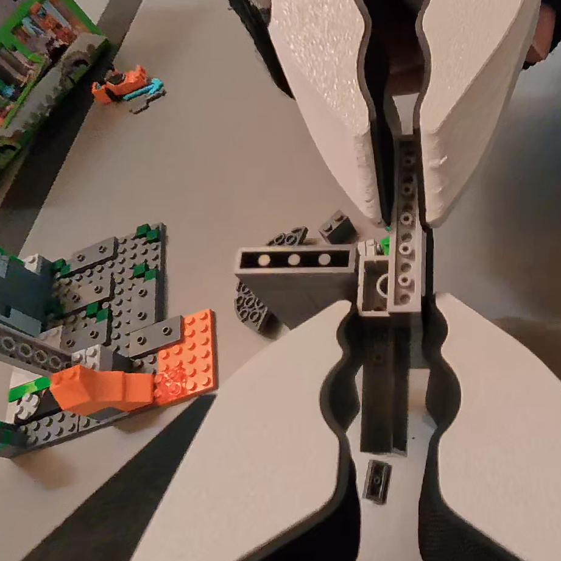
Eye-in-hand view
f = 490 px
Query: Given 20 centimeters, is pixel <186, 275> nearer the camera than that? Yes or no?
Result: no
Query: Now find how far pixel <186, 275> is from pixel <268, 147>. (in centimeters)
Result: 10.1 centimeters
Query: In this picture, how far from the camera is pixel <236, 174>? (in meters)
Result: 0.344 meters
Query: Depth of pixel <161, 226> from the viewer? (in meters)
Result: 0.343 meters
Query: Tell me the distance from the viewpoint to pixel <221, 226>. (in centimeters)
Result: 32.3 centimeters
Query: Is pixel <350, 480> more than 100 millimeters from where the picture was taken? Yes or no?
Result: no
